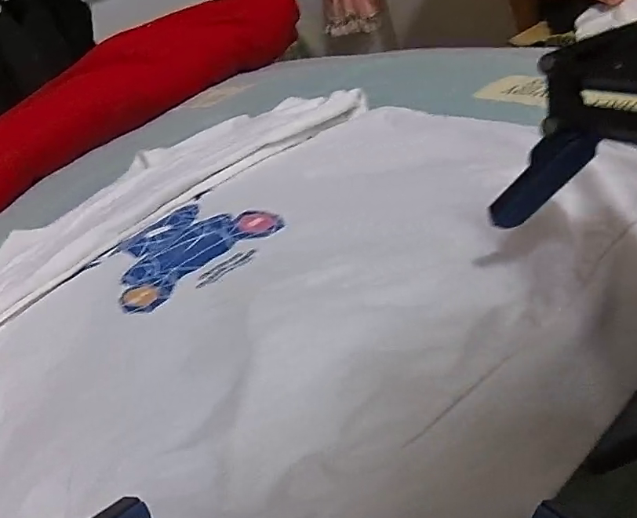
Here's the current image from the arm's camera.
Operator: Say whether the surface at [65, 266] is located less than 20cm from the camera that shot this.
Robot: Nope
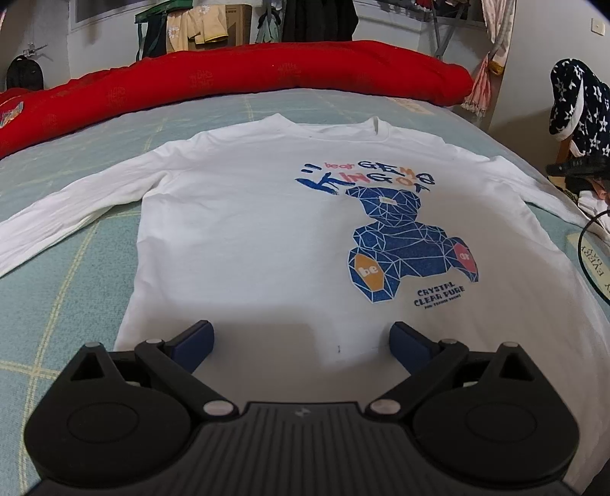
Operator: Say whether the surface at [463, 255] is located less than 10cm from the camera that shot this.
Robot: Nope
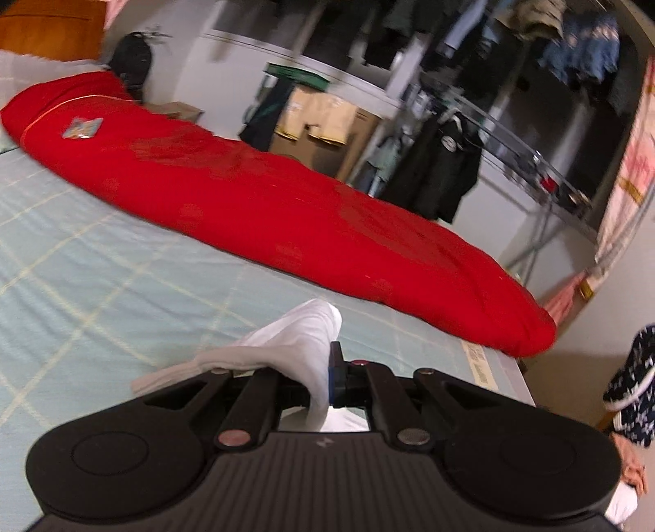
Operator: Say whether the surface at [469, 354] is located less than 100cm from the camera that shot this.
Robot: Yep
